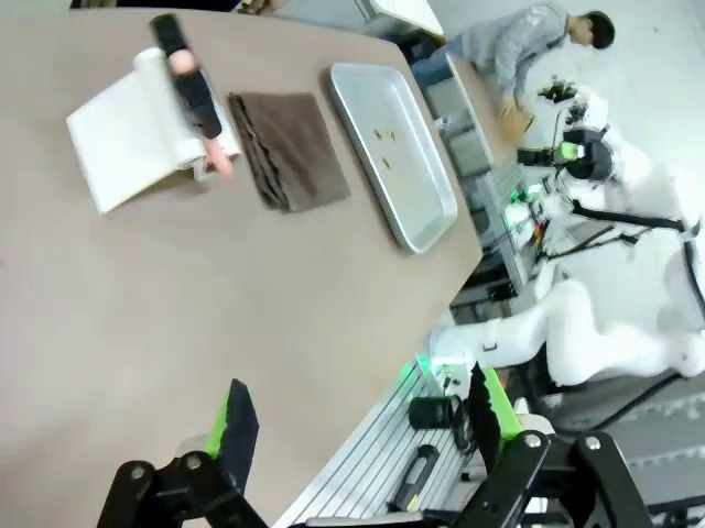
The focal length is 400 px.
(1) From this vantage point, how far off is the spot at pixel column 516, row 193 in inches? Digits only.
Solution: 92.2
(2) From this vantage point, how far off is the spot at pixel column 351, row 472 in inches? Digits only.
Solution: 26.5
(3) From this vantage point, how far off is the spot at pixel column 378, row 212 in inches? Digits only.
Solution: 25.8
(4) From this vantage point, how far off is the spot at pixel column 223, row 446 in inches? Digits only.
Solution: 4.0
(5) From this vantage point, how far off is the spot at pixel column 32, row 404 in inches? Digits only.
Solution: 8.5
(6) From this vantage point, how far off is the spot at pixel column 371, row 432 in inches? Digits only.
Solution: 29.3
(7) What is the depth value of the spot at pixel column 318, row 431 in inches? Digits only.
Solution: 17.6
